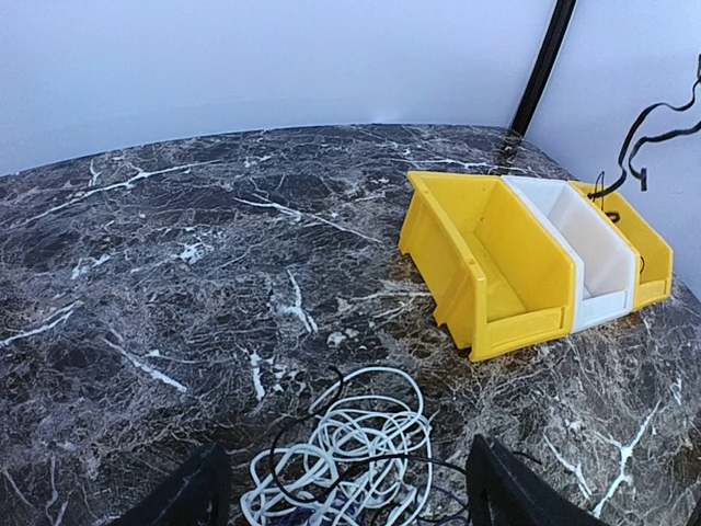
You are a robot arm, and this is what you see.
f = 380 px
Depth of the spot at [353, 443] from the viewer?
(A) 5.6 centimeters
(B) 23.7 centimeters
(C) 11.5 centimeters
B
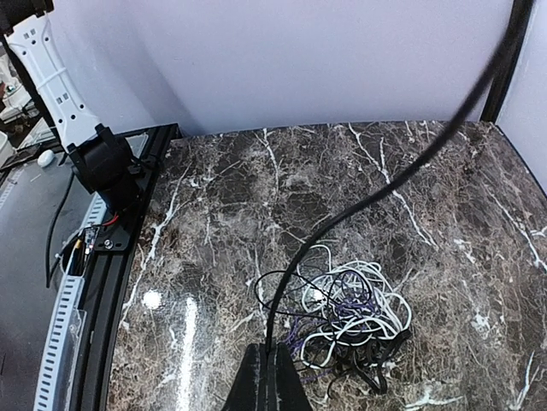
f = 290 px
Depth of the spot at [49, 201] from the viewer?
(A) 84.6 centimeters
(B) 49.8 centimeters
B
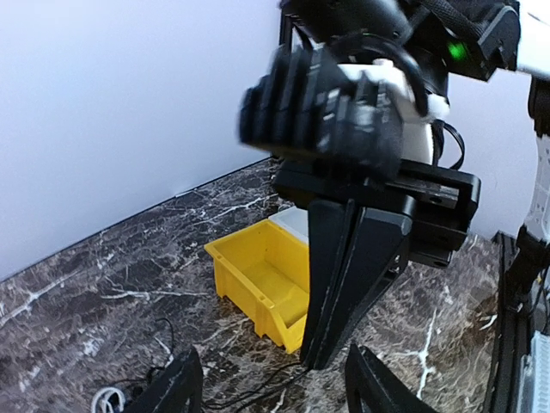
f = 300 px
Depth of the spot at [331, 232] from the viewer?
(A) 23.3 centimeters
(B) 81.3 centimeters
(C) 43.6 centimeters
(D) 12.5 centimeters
D
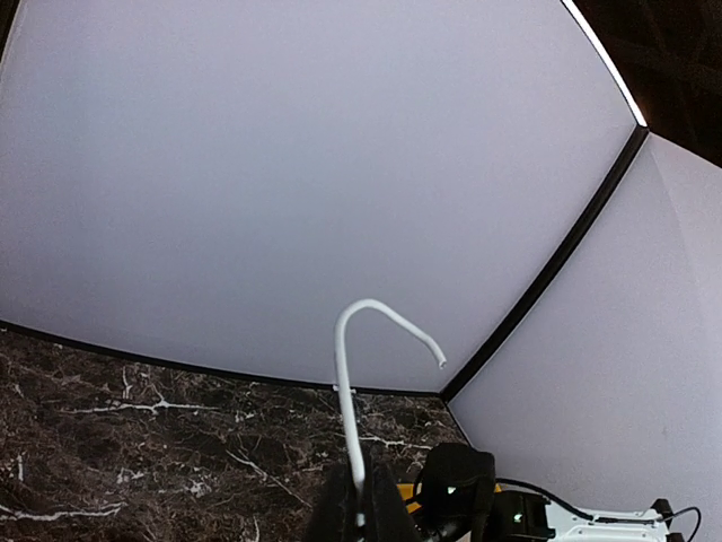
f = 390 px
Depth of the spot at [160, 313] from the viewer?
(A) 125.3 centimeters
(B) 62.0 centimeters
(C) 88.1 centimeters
B
